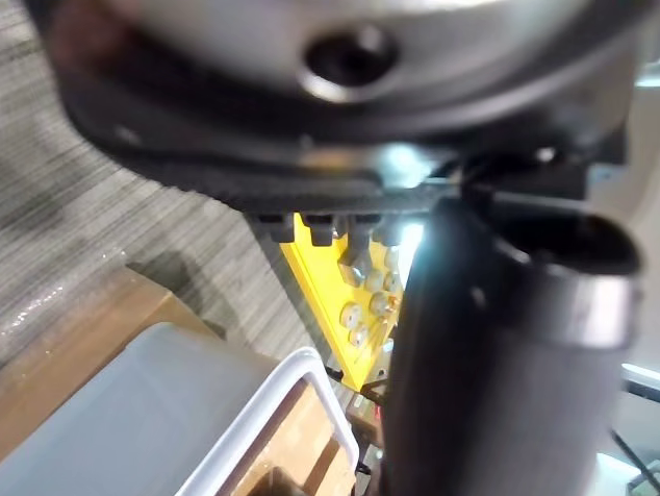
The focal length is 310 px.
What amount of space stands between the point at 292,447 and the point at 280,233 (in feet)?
1.320

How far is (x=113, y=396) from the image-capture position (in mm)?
461

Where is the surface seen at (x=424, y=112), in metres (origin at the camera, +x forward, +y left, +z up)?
(0.044, -0.013, 0.019)

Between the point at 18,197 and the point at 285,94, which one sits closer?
the point at 285,94

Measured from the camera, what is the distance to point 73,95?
4.8cm

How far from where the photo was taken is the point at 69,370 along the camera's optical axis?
0.547 metres

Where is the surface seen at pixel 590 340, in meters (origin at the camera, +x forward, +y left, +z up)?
(0.039, -0.034, -0.012)

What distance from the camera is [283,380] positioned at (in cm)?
37.3

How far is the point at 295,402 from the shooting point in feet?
1.271

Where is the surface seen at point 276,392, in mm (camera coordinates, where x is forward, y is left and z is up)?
(366, 64, -173)

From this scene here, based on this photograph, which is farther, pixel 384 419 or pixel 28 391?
pixel 28 391

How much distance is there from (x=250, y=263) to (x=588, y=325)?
103.3 cm

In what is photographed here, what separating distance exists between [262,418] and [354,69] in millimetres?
388

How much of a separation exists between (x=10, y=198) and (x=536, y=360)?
2.553 feet

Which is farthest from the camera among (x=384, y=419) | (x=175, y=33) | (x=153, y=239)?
(x=153, y=239)

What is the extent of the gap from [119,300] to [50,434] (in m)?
0.245

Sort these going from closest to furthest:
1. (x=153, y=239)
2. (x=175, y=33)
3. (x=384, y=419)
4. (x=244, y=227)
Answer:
1. (x=175, y=33)
2. (x=384, y=419)
3. (x=153, y=239)
4. (x=244, y=227)

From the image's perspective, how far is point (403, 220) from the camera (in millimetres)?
100

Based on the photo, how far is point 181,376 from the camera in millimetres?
435

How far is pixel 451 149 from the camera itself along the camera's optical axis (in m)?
0.049

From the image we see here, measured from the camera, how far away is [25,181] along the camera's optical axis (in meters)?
0.565

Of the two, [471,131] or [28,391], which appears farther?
[28,391]

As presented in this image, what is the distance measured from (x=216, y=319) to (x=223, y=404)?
25.11 inches
